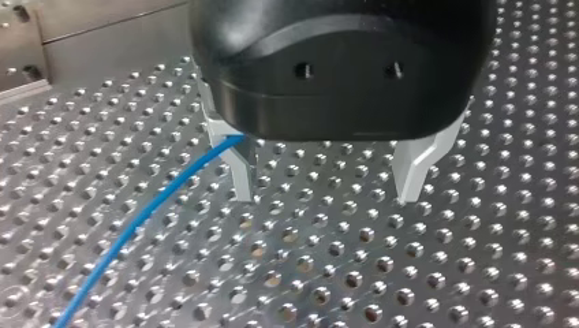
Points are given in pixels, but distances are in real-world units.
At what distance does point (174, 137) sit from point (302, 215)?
107 mm

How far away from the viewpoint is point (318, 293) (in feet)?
0.738

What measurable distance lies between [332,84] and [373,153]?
20.0 centimetres

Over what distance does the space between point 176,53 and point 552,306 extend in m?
0.303

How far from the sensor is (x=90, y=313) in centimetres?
22.0

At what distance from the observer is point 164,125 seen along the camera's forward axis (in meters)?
0.289

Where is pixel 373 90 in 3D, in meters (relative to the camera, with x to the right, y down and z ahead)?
(0.016, -0.017, 0.082)

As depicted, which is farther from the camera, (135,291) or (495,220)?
(495,220)

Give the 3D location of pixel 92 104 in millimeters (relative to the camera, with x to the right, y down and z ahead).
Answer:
(-145, -52, 299)

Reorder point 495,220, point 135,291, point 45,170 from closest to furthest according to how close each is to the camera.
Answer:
point 135,291 → point 495,220 → point 45,170

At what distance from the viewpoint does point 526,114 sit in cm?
29.6

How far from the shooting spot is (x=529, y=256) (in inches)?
9.30

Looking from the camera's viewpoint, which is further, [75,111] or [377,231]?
[75,111]

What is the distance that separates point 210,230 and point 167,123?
91mm

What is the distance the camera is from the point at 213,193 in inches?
10.23

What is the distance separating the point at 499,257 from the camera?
0.774ft

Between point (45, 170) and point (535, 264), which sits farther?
point (45, 170)

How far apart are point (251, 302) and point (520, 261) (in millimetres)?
152

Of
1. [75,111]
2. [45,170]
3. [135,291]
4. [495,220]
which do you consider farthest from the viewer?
[75,111]

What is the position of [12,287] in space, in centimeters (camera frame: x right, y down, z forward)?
(-15.4, 6.1, 22.8)

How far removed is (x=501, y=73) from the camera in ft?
1.032

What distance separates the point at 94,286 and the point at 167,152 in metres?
0.095

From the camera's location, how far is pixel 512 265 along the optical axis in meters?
0.233
